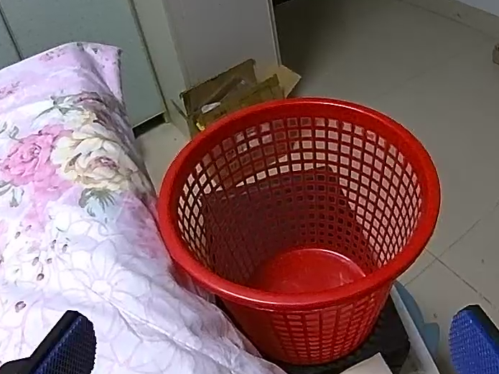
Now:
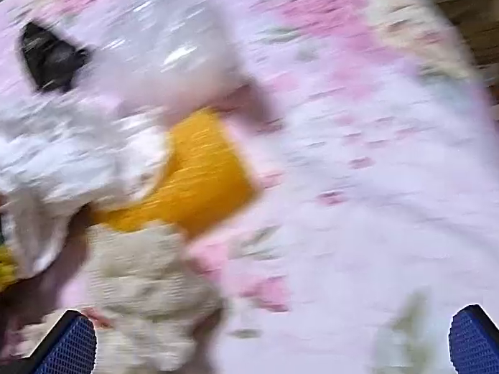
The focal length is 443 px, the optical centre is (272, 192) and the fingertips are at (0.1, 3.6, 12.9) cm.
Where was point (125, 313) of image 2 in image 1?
out of view
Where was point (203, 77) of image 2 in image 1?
out of view
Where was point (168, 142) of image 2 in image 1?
out of view
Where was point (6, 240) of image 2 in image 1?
out of view
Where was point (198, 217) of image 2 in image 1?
out of view
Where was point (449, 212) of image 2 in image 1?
[89, 296]
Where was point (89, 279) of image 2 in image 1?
out of view
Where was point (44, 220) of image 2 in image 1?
out of view
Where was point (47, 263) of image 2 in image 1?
out of view
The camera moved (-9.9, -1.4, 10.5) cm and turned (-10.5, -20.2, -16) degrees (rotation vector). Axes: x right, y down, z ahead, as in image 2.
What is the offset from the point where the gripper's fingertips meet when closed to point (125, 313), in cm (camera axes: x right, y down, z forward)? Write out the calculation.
In image 1: out of view, so can't triangulate
Depth ≈ 14.2 cm
Right of the camera ≈ -5.0 cm
Down from the camera ≈ 4.1 cm
Offset = (right, down, depth) − fingertips = (-5.0, 4.1, 14.2) − (0.1, 3.6, 12.9) = (-5.1, 0.5, 1.3) cm
Between the fingers? no
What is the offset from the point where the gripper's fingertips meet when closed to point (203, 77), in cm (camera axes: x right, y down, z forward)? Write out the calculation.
In image 1: out of view, so can't triangulate
Depth ≈ 22.7 cm
Right of the camera ≈ -3.6 cm
Down from the camera ≈ -6.1 cm
Offset = (right, down, depth) − fingertips = (-3.6, -6.1, 22.7) − (0.1, 3.6, 12.9) = (-3.7, -9.7, 9.8) cm
Between the fingers? no
